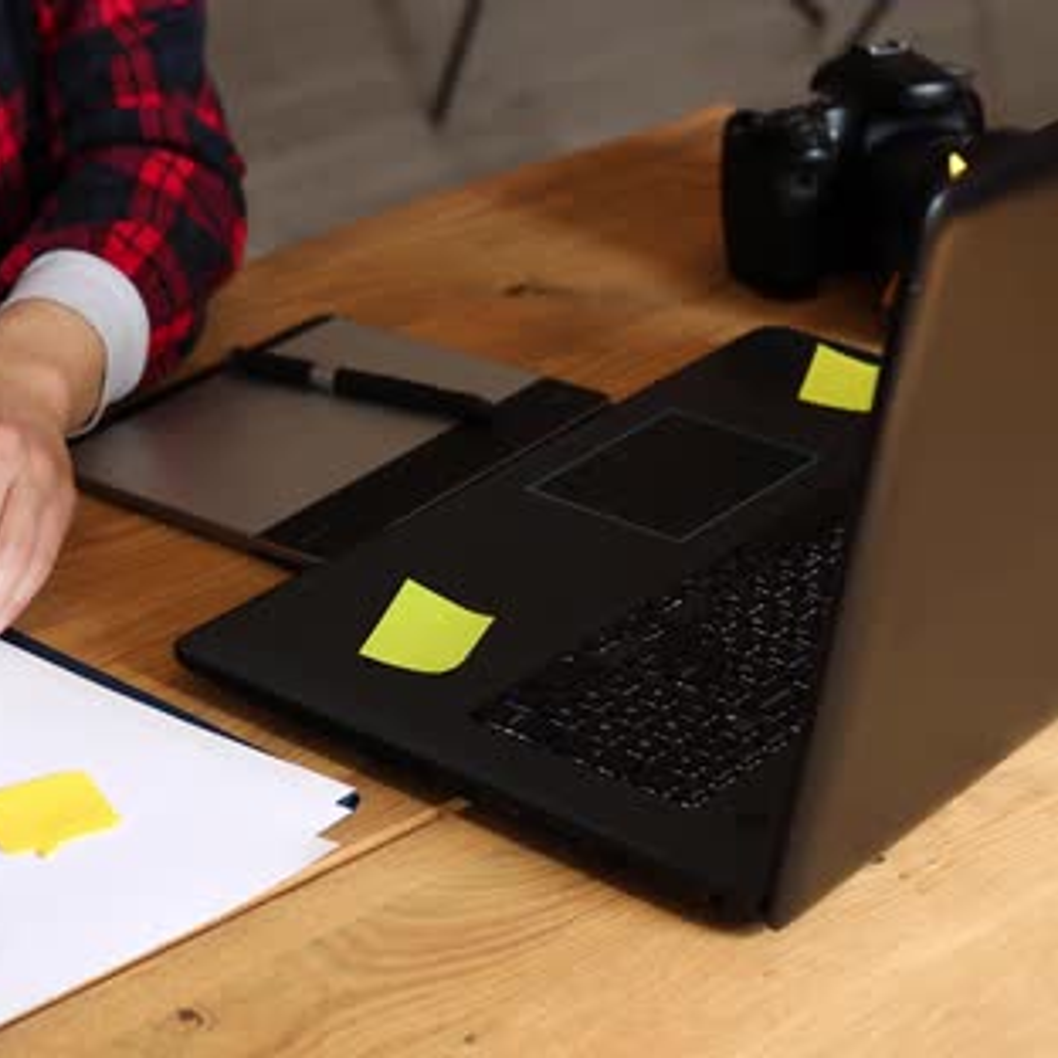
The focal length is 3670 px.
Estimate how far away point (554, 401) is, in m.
1.487
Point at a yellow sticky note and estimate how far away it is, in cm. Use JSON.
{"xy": [45, 812], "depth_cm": 121.3}
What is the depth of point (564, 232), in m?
1.682
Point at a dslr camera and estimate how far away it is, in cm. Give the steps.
Position in the image: (842, 171)
Edge pixels: (730, 269), (954, 72)
Apparent size = sqrt((954 - 730)^2 + (269 - 72)^2) = 298 px
Physical size ≈ 12.9 cm
Distance = focal length * physical size / apparent size = 3670 * 12.9 / 298 = 158.9 cm
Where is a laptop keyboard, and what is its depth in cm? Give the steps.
Position in the image: (690, 676)
Edge pixels: (551, 751), (839, 584)
Apparent size = sqrt((839 - 551)^2 + (751 - 584)^2) = 333 px
Physical size ≈ 11.2 cm
Distance = focal length * physical size / apparent size = 3670 * 11.2 / 333 = 123.4 cm
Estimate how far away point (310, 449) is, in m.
1.458
